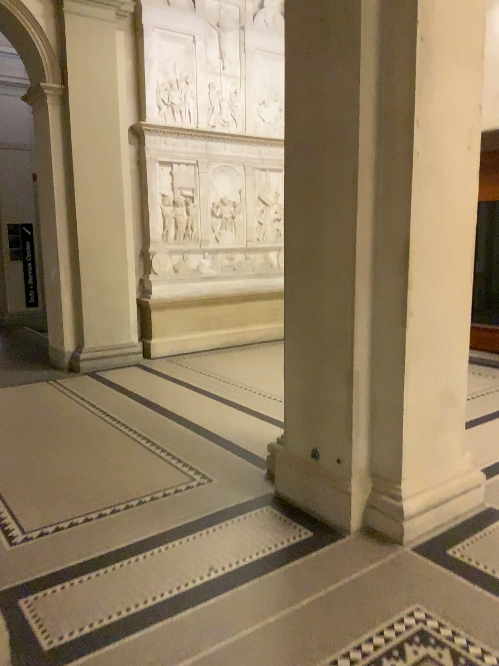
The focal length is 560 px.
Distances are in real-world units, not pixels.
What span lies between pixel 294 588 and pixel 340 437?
80 cm

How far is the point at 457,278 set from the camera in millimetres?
2965

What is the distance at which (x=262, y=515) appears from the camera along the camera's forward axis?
9.95 ft

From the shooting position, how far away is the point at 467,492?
10.2ft

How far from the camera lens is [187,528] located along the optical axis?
9.50 feet

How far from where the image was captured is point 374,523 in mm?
2844

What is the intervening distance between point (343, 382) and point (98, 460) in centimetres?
186

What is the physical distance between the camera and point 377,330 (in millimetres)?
2877

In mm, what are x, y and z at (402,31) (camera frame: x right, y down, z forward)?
(719, -1370, 2586)

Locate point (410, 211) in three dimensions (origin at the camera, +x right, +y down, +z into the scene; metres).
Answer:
(0.78, -0.55, 2.67)

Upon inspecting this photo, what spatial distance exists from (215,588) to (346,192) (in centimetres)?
191

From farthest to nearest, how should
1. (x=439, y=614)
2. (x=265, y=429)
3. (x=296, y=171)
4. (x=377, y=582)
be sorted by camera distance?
(x=265, y=429) > (x=296, y=171) > (x=377, y=582) > (x=439, y=614)

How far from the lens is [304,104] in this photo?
2867mm

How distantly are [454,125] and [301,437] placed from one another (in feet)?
5.99

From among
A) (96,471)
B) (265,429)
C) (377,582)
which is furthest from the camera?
(265,429)

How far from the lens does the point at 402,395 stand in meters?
2.82

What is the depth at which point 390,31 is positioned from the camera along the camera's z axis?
2594 mm

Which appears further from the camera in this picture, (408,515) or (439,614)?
(408,515)

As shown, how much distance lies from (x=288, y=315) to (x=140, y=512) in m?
1.37

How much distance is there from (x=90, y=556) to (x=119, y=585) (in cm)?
29

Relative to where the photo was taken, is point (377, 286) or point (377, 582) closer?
point (377, 582)

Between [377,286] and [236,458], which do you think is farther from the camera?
[236,458]

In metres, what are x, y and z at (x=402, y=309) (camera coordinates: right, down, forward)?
(0.77, -0.08, 2.76)
